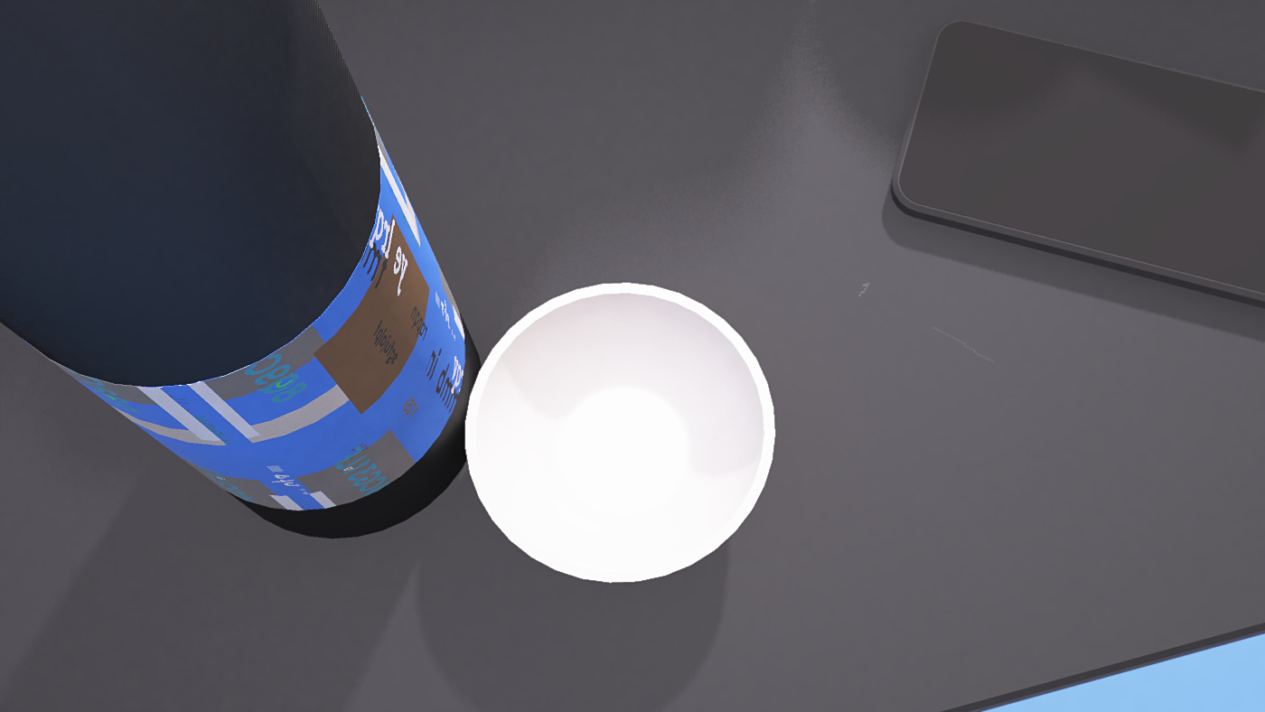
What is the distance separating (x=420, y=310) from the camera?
362 mm

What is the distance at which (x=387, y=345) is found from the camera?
0.346 meters

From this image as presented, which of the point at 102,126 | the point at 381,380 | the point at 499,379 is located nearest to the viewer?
the point at 102,126

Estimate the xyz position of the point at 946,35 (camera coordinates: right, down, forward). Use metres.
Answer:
(0.103, -0.105, 0.485)

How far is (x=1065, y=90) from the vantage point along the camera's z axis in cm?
47.6

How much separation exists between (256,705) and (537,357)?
13.1cm

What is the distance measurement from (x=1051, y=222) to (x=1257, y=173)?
67 mm

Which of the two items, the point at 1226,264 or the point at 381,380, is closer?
the point at 381,380

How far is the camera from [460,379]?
1.374ft

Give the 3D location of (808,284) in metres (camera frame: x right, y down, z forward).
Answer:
(0.055, -0.023, 0.468)

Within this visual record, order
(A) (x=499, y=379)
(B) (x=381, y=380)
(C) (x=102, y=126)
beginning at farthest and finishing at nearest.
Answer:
(A) (x=499, y=379), (B) (x=381, y=380), (C) (x=102, y=126)

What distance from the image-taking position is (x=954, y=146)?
1.548ft

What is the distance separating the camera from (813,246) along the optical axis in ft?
1.550

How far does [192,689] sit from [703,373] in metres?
0.178

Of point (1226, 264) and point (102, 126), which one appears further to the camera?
point (1226, 264)

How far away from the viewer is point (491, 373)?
0.437 m

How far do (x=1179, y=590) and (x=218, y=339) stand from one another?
290 mm

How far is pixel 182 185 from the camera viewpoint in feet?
0.778

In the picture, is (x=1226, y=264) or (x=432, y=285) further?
(x=1226, y=264)

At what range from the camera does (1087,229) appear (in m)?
0.461

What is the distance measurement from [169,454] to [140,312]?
0.679 feet

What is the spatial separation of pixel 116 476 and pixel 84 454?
0.042ft

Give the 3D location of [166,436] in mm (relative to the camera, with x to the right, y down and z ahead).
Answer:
(-109, 19, 348)
